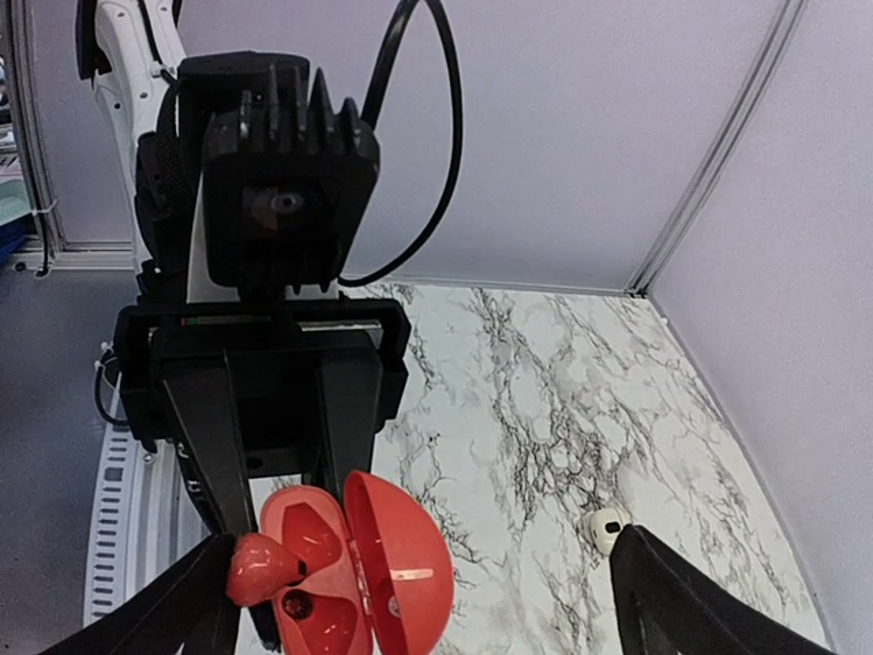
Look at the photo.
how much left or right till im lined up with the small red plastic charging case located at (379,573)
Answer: 0.011 metres left
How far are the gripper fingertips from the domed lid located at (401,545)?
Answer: 0.009 metres
